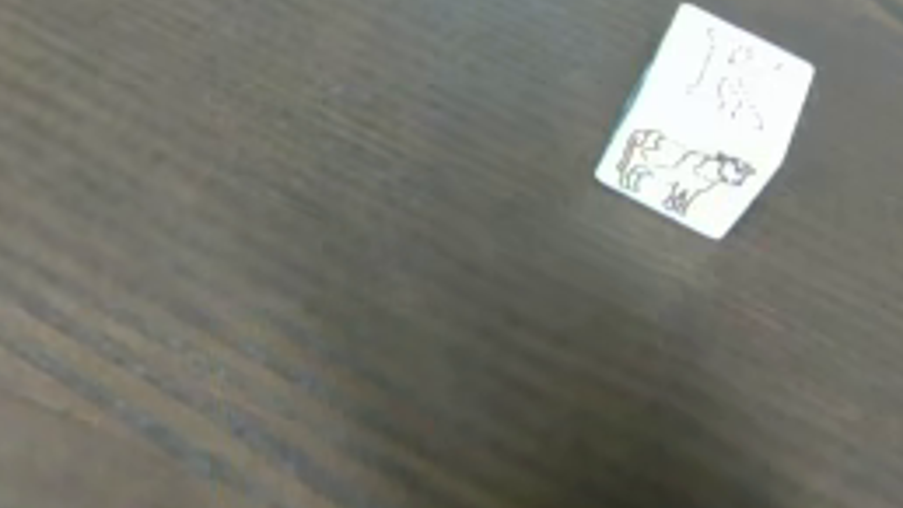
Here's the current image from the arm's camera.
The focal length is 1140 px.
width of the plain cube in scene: 1.2 inches
